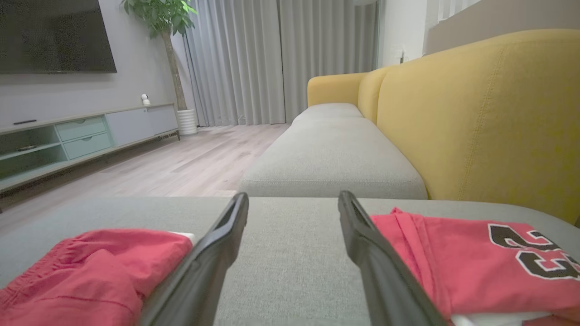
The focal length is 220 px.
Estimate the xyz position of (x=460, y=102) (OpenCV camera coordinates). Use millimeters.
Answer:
(389, -181, 499)

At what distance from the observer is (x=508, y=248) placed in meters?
0.23

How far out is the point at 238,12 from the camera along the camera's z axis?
3.31m

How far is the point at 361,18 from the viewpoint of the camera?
10.260 ft

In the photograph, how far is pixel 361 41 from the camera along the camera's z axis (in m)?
3.24

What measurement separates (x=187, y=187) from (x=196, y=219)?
48.07 inches

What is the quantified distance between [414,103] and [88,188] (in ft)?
7.03

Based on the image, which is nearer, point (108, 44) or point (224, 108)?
point (108, 44)

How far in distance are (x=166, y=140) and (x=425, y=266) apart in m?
3.55

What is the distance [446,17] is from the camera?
134.9cm

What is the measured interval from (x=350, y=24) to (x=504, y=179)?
3549 mm

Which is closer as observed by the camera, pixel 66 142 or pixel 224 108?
pixel 66 142

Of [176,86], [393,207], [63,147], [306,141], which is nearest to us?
[393,207]

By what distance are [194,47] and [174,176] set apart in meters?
2.92

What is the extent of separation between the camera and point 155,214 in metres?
0.42

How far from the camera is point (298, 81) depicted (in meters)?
3.58

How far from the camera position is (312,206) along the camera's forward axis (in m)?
0.42

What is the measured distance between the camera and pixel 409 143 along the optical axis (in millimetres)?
807

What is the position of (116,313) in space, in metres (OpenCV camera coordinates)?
(-0.154, 0.117, 0.190)

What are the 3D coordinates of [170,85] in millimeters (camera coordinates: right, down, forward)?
(-1803, -1428, 3306)

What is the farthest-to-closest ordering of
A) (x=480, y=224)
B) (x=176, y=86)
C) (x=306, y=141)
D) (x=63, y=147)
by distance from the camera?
(x=176, y=86) → (x=63, y=147) → (x=306, y=141) → (x=480, y=224)

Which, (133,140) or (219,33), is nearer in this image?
(133,140)

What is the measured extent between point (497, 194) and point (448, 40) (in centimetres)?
115.0
